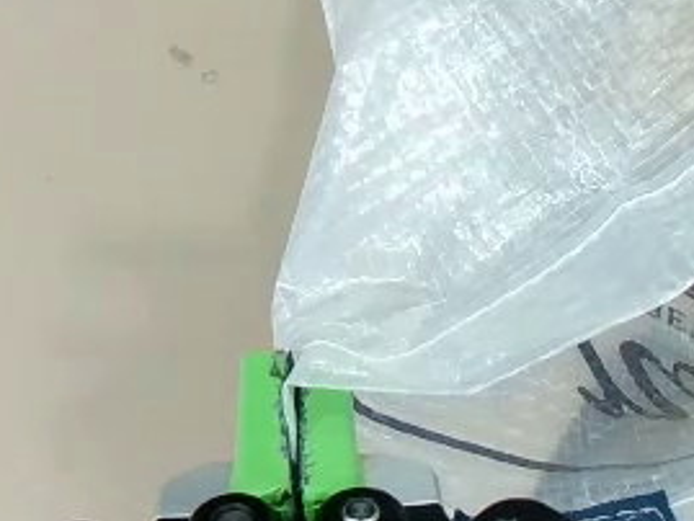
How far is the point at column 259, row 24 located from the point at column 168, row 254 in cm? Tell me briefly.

Best guess: 9.5 cm.

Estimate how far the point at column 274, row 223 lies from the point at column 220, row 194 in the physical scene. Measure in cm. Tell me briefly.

2.3 cm or so.

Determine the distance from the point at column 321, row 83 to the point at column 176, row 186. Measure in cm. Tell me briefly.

6.8 cm

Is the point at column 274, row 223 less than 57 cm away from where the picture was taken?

Yes.

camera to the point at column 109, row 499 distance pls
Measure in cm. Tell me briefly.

About 37.2 cm from the camera.

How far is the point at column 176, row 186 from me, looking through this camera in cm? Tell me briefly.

Roughly 35.4 cm.

